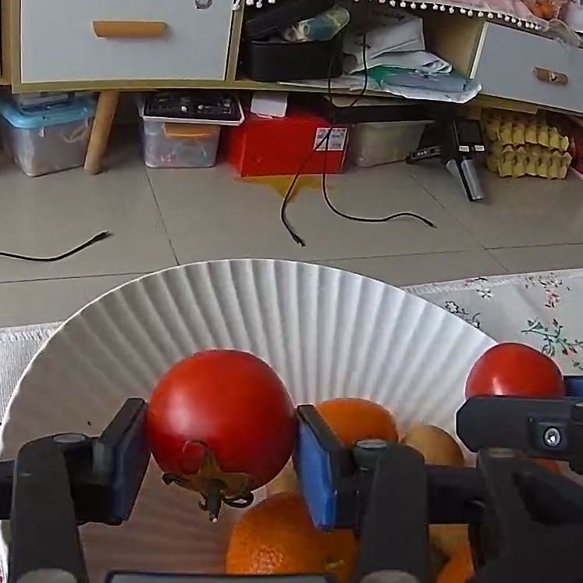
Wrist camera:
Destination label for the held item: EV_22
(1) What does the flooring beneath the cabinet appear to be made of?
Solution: Glossy tile
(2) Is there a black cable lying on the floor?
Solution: Yes, there is.
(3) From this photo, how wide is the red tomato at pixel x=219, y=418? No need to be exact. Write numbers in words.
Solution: Thirty-seven millimetres
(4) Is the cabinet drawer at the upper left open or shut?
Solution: Shut
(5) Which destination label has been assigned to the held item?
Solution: The held item has been assigned the destination label EV_22.
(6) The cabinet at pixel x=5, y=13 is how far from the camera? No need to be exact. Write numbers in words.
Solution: Eight hundred ten millimetres
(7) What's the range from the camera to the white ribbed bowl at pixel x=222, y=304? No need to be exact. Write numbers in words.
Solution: Two hundred twenty-one millimetres
